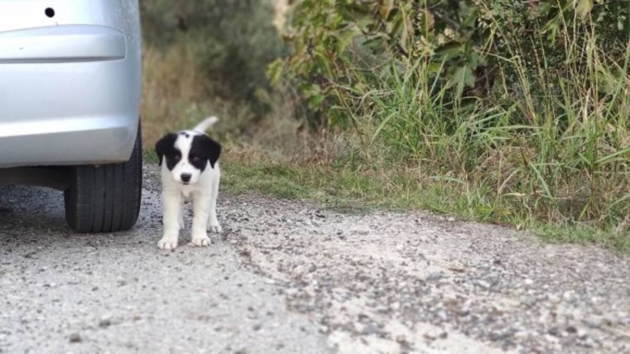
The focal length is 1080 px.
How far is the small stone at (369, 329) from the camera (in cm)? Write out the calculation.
Edges: (361, 331), (379, 329)
Real size: about 6.0 cm
Size in the image = sqrt((379 - 361)^2 + (331 - 329)^2) = 18 px
Depth = focal length * real size / size in the image = 1080 * 6.0 / 18 = 360.0 cm
